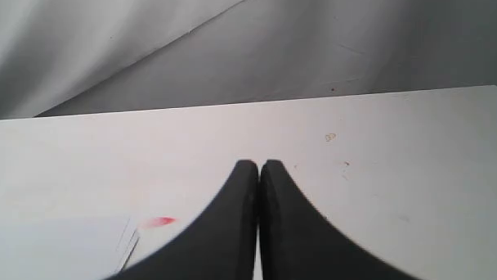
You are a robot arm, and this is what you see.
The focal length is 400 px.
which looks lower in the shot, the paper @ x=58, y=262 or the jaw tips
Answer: the paper @ x=58, y=262
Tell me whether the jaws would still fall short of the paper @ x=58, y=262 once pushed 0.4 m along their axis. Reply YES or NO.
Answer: NO
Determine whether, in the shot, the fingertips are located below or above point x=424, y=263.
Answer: above
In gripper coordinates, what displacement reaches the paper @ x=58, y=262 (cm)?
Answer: 18.7 to the left, 21.2 down, 21.2 forward
